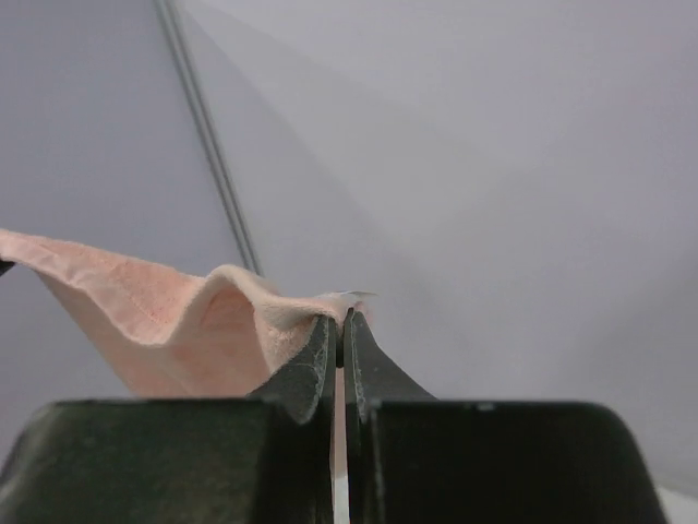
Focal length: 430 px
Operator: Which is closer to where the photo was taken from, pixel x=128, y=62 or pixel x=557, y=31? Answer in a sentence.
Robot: That would be pixel x=557, y=31.
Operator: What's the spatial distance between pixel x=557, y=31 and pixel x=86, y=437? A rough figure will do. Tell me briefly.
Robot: approx 61 cm
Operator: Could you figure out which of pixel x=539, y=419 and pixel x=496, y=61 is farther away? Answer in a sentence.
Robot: Pixel x=496, y=61, it's more distant.
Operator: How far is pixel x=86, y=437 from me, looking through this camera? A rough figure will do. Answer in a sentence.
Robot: The camera is 3 cm from pixel x=86, y=437.
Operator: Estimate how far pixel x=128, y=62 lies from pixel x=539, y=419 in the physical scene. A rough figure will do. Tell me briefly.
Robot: approx 95 cm
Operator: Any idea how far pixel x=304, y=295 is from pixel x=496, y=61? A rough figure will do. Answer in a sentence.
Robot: The distance is about 65 cm.
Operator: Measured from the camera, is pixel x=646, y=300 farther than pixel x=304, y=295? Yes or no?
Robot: No.
